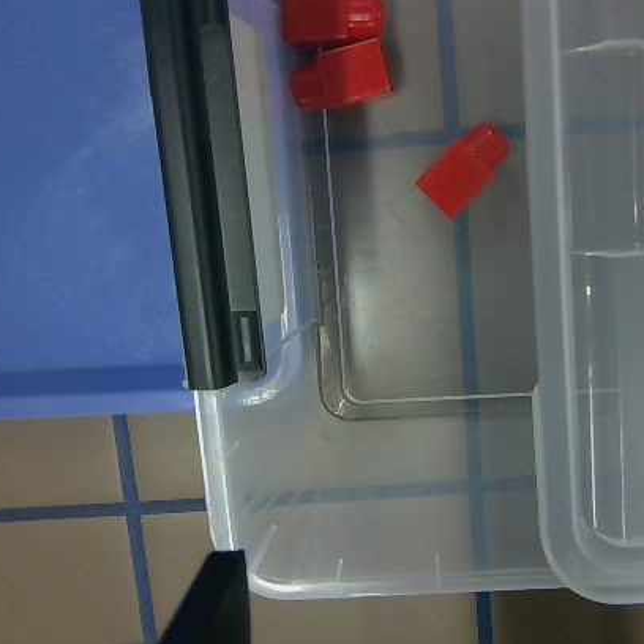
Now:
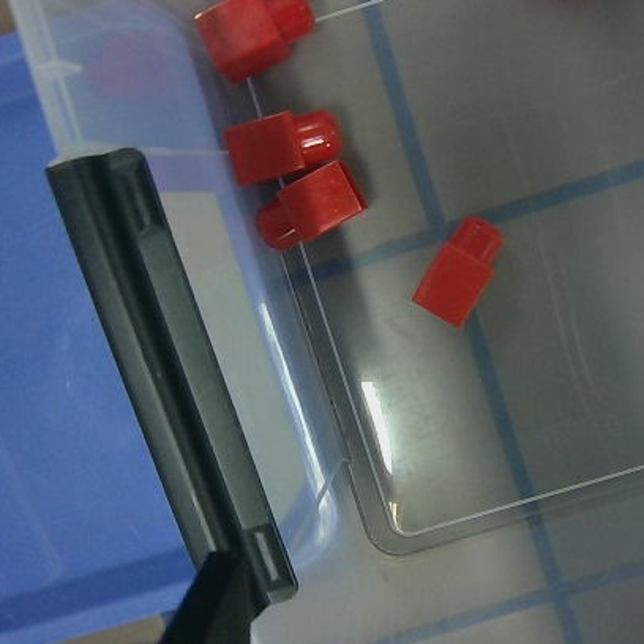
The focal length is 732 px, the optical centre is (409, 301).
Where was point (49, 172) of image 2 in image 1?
out of view
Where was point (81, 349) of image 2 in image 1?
[99, 161]
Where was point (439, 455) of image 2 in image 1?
[402, 337]
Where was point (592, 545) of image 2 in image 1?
[517, 450]
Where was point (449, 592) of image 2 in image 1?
[380, 463]
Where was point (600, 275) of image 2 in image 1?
[585, 209]
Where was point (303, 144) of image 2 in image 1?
[350, 17]
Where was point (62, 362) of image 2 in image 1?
[79, 169]
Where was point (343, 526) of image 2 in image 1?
[301, 376]
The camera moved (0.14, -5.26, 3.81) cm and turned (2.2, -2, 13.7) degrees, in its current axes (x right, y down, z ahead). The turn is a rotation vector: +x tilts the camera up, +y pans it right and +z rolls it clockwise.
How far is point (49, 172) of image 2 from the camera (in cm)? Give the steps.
Same point in image 1: out of view, so can't triangulate
Estimated depth: about 25.1 cm
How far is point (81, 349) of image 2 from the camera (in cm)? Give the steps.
Same point in image 1: (99, 161)
Lens distortion: small
Corrected for the turn = (99, 161) rotated by (-2.2, 2, -13.7) degrees = (109, 264)
Shift in y = 264 - 349 = -85 px
Pixels from centre = 264 - 301 = -37 px
Depth = (focal length * move down - pixels from centre * move ahead) / shift = (732 * (-5.26) - (-37) * 3.81) / (-85) = (-3850.32 - (-140.97)) / (-85) = -3709.35 / (-85) = 43.6 cm
